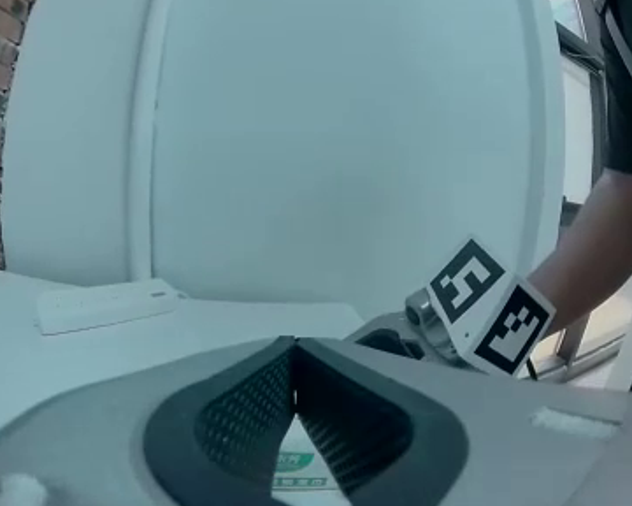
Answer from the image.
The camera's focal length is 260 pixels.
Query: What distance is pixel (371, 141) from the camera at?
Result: 478 millimeters.
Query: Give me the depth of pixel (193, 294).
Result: 499 millimeters.
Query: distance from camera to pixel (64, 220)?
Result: 405 millimeters.
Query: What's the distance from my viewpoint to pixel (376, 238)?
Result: 532 millimeters.
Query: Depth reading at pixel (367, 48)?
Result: 427 millimeters.
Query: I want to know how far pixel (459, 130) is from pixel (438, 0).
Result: 318 millimeters.
